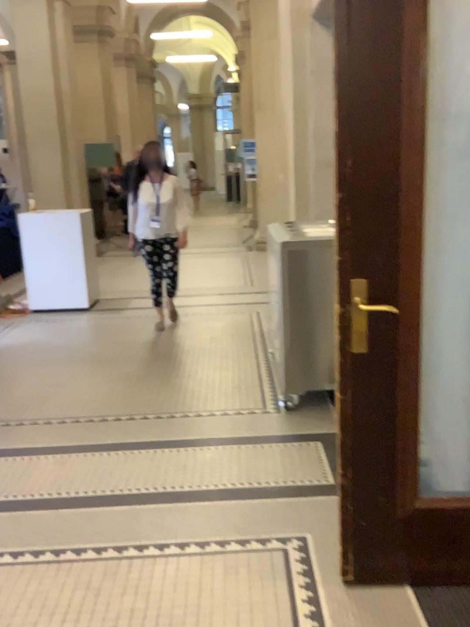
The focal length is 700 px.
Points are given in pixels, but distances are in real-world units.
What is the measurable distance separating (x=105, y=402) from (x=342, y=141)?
269cm

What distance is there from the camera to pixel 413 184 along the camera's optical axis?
6.83ft

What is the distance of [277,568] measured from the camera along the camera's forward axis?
2.51 m

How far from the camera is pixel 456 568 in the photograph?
237 cm

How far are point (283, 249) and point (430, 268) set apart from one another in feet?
4.22

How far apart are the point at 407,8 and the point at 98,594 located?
6.89 ft

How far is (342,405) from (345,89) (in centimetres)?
100

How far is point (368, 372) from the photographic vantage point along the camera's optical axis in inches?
88.1

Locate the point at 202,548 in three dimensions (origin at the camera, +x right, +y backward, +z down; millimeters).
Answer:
(-124, -2664, 903)

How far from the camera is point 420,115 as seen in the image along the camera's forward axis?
6.78ft

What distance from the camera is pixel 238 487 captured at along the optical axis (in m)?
3.17

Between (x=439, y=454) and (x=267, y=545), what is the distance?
836 millimetres

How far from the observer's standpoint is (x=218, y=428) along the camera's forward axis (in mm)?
3858

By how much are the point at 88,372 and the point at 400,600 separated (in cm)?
315

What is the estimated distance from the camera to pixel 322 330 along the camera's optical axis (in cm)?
401

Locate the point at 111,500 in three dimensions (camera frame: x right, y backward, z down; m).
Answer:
(-0.55, -3.09, 0.82)

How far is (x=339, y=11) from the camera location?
2.09m

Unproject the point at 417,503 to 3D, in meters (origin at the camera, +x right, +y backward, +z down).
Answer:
(0.61, -2.30, 0.63)
